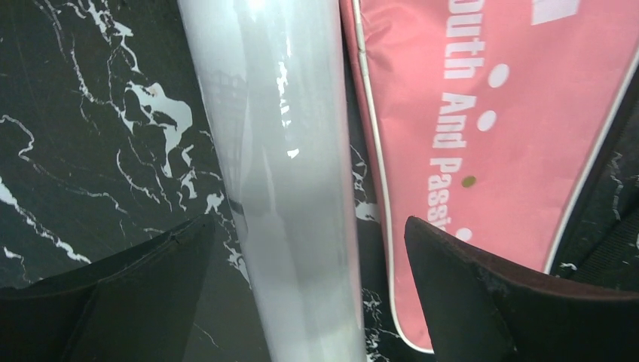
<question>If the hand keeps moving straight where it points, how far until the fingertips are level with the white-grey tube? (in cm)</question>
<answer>4</answer>
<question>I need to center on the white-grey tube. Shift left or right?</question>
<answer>left</answer>
